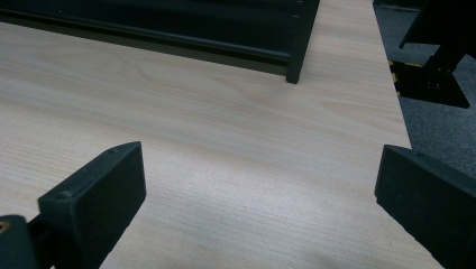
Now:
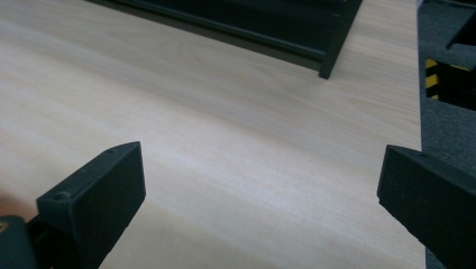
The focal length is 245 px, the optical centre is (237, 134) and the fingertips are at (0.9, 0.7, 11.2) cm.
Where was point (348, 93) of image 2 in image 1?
[323, 95]
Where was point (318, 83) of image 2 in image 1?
[287, 89]
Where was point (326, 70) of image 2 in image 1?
[293, 73]
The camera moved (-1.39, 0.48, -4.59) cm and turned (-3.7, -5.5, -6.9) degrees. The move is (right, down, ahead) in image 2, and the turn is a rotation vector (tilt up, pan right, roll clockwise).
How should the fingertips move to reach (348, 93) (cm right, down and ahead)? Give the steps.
In image 1: (323, 95)
Lens distortion: small
Corrected for the turn = (323, 95) rotated by (3.7, 5.5, 6.9) degrees = (357, 89)
Disparity in x = 357 - 348 = 9 px, too small to triangulate
Depth by eye ≈ 31.7 cm
Right of the camera = (x - centre x) * depth / focal length = (348 - 237) * 31.7 / 245 = 14.4 cm
Down from the camera = (y - centre y) * depth / focal length = (93 - 134) * 31.7 / 245 = -5.3 cm
Offset = (right, down, depth) - fingertips = (14.4, -5.3, 31.7) - (0.9, 0.7, 11.2) = (13.5, -6.0, 20.5) cm
Between the fingers? no
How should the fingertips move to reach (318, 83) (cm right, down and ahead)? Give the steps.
In image 1: (287, 89)
Lens distortion: small
Corrected for the turn = (287, 89) rotated by (3.7, 5.5, 6.9) degrees = (319, 79)
Disparity in y = 79 - 83 = -4 px, too small to triangulate
Depth by eye ≈ 32.7 cm
Right of the camera = (x - centre x) * depth / focal length = (318 - 237) * 32.7 / 245 = 10.8 cm
Down from the camera = (y - centre y) * depth / focal length = (83 - 134) * 32.7 / 245 = -6.8 cm
Offset = (right, down, depth) - fingertips = (10.8, -6.8, 32.7) - (0.9, 0.7, 11.2) = (9.9, -7.5, 21.5) cm
Between the fingers? no
